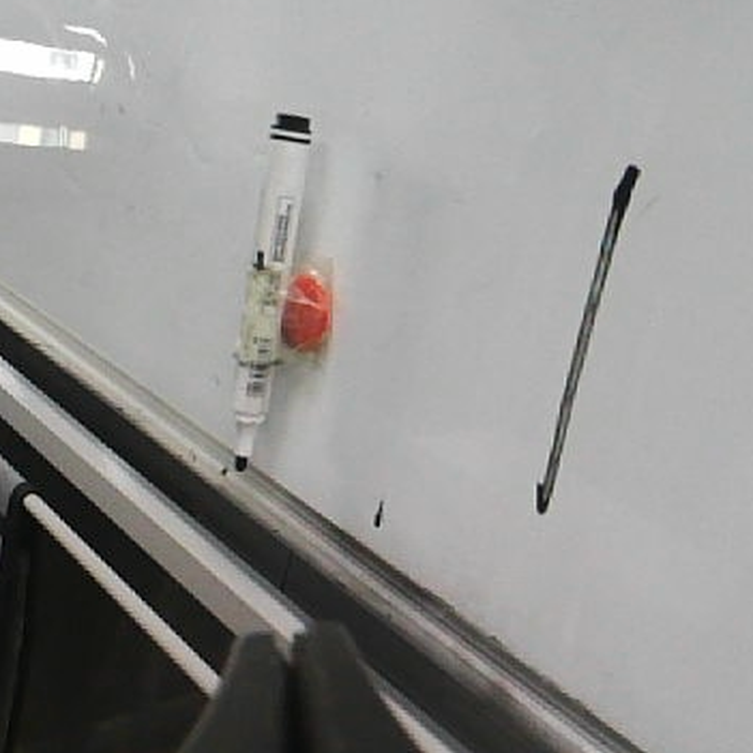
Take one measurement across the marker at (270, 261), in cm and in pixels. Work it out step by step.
Actual size ≈ 14.1 cm
Edge pixels: (239, 470), (293, 116)
Size in pixels = √((293 - 239)² + (470 - 116)²) = 358 px
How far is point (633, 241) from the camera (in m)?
0.293
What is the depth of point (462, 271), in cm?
34.1
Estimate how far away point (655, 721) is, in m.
0.301
